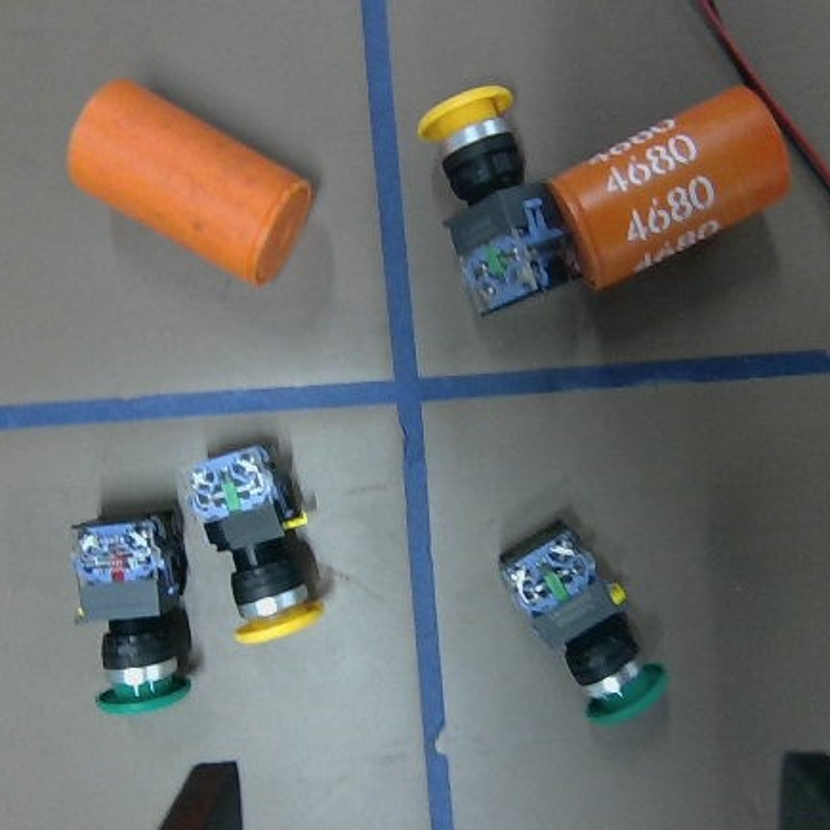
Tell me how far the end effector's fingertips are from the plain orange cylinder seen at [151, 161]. 26.1 cm.
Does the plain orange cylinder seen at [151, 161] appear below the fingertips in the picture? No.
